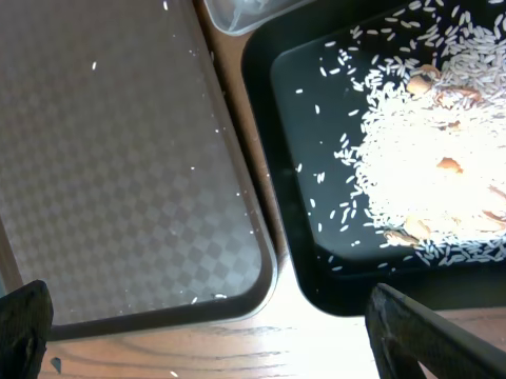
**Question:** Could you estimate how far the brown tray at pixel column 77, row 91 is from the fingertips of the gripper?
**Answer:** 27.2 cm

**Question:** Tell me how the hand must move, in its own frame, to be at the black tray at pixel column 286, row 45.
**Answer:** right: 5.4 cm / up: 6.3 cm / forward: 17.8 cm

